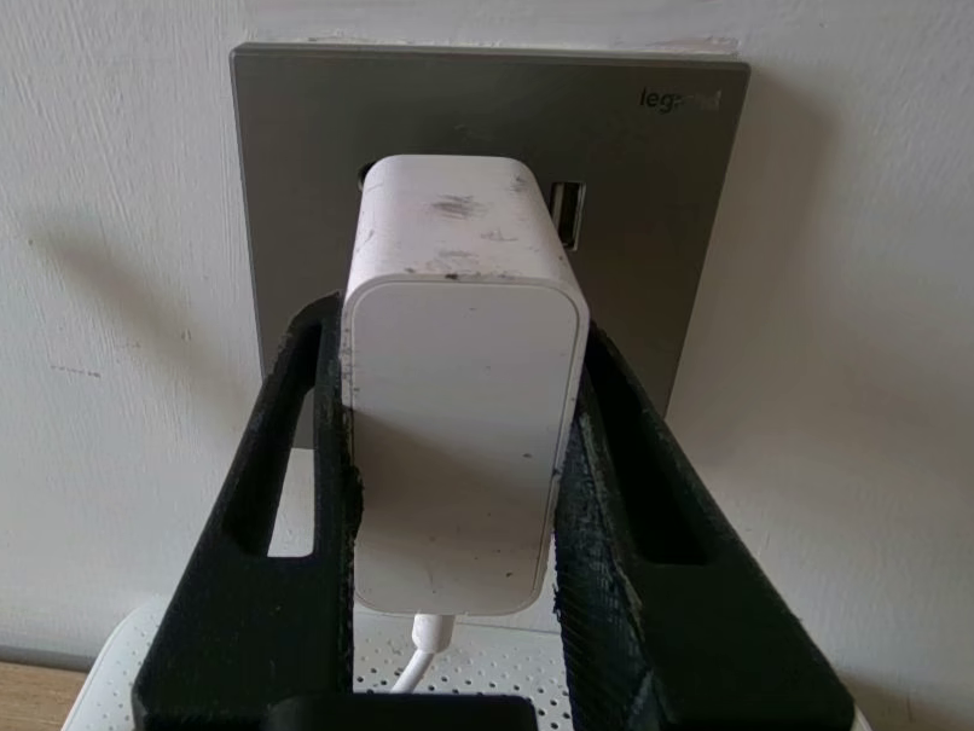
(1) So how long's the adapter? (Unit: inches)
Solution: About 2.8 in.
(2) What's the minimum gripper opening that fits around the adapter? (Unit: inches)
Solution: About 1.2 in.
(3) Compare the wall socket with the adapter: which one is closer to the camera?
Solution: The adapter.
